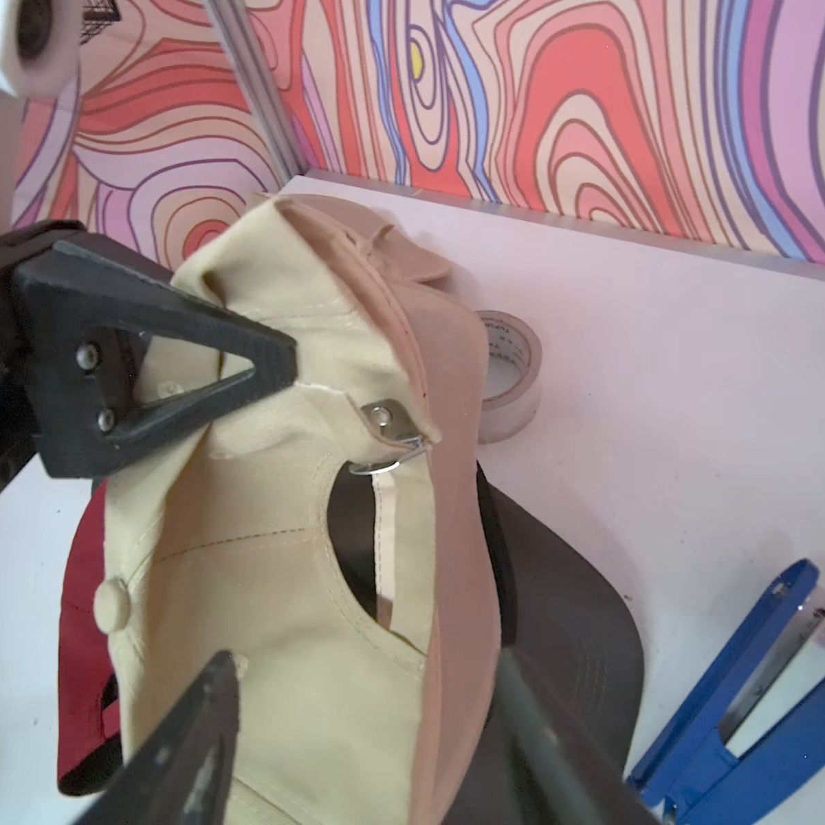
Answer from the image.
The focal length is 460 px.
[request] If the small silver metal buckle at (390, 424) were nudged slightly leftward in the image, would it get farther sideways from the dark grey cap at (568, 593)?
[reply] yes
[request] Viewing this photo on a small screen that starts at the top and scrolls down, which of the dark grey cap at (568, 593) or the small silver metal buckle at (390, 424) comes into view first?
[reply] the small silver metal buckle
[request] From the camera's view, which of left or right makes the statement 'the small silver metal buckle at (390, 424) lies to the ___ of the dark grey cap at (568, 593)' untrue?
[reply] right
